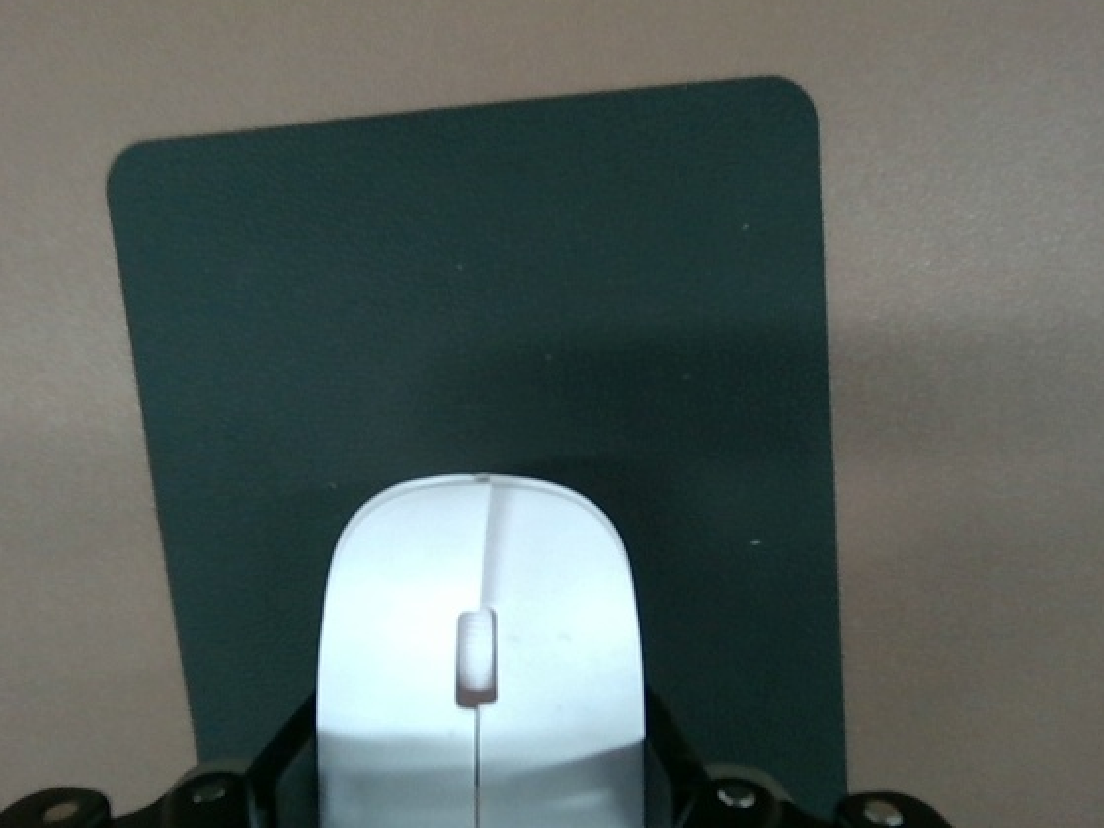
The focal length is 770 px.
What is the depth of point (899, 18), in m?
0.17
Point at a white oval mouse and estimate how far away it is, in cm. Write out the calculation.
Position in the image: (478, 726)
Edge pixels: (316, 698), (642, 698)
Size in the image = 642 - 316 = 326 px
True size ≈ 5.5 cm
Distance = focal length * true size / size in the image = 770 * 5.5 / 326 = 13.0 cm
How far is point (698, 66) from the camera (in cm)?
17.5
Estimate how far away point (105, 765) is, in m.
0.20
